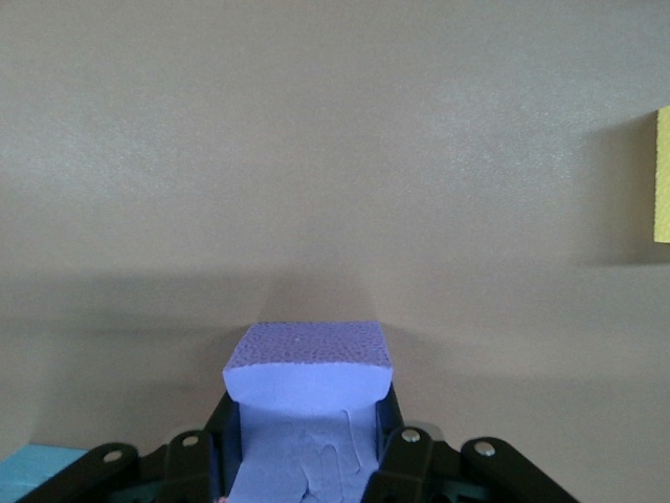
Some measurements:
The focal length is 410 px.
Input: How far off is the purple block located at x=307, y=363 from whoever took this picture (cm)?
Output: 13.1 centimetres
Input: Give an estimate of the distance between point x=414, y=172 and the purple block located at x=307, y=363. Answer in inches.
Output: 4.0 inches
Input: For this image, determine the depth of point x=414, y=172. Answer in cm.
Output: 18.8 centimetres
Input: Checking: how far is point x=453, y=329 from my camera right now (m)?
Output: 0.193 metres
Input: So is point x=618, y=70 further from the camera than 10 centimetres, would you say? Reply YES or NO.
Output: YES
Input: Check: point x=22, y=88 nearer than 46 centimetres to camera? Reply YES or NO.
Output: YES
